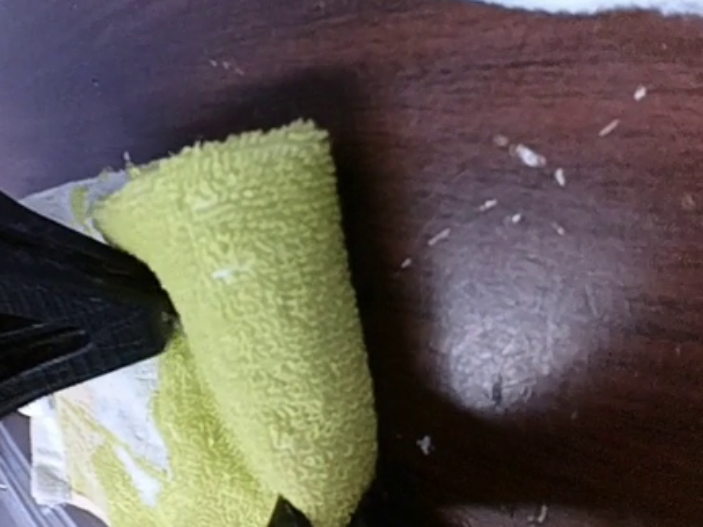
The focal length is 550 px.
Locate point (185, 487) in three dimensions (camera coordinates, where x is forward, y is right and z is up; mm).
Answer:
(109, -35, -49)

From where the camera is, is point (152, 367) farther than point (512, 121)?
Yes

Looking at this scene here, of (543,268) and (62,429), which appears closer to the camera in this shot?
(543,268)

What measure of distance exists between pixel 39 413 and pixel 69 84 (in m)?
0.127

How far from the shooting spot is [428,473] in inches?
3.57

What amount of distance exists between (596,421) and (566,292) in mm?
19

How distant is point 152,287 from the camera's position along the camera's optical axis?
10.1cm

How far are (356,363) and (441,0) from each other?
5.5cm

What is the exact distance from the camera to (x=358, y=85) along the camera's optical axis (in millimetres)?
84

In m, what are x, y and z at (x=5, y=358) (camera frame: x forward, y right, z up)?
(0.104, -0.075, -0.022)

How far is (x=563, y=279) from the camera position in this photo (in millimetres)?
69

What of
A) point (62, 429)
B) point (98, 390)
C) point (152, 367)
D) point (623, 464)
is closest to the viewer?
point (623, 464)

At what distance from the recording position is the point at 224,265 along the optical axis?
77mm

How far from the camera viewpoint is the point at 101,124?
0.142m

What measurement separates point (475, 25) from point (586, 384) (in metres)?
0.051

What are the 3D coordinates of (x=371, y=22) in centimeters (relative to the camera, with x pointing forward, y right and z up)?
(7.9, 0.3, 3.7)

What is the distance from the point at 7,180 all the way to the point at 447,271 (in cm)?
21.8

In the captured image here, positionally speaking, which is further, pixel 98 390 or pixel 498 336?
pixel 98 390

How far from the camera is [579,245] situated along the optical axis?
6.7cm

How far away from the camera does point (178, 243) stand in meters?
0.082

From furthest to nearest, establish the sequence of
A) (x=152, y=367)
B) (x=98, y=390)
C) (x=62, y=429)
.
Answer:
1. (x=62, y=429)
2. (x=98, y=390)
3. (x=152, y=367)

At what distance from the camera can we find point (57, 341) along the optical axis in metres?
0.102
